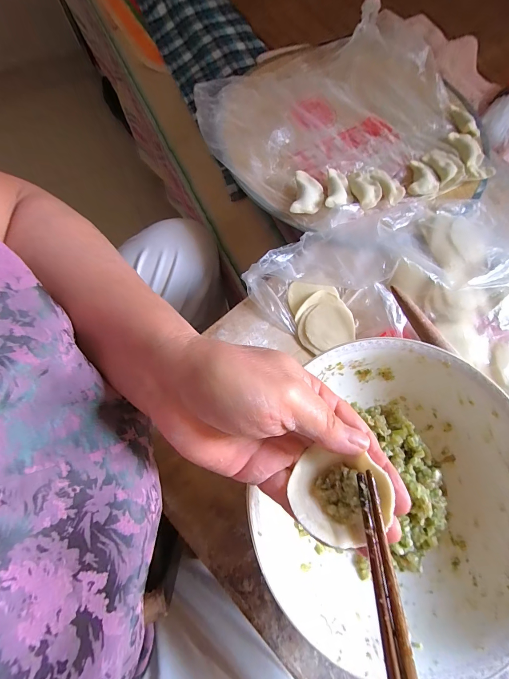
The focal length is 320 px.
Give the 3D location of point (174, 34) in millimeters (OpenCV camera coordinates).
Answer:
(-151, -582, 621)

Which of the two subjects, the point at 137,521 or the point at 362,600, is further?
the point at 362,600

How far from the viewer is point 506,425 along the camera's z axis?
0.803 feet

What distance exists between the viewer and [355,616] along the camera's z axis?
21.5 centimetres

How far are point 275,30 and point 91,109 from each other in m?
1.04

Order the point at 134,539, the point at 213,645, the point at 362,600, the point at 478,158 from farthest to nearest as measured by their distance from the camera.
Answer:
the point at 478,158
the point at 213,645
the point at 362,600
the point at 134,539

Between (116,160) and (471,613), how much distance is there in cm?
183.2

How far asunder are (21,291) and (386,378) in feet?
0.89

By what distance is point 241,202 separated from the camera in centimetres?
49.3

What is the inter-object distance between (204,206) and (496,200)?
41.9cm

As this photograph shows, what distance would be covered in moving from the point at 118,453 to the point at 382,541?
0.15 metres

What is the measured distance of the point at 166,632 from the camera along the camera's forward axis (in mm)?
335

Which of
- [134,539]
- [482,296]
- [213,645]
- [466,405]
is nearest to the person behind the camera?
[134,539]

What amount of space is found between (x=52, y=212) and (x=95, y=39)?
1.11 meters

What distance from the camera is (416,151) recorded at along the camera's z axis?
0.41 m

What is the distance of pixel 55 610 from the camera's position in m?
0.15

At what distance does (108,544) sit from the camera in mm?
162

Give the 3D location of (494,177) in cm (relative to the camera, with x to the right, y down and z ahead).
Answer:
(32.0, -21.5, 40.9)

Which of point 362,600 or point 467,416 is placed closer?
point 362,600

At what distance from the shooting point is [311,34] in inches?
25.04

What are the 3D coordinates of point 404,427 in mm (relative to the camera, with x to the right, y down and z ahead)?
(131, 77, 269)

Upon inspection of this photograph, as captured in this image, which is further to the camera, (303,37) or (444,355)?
(303,37)

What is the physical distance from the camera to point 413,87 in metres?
0.43
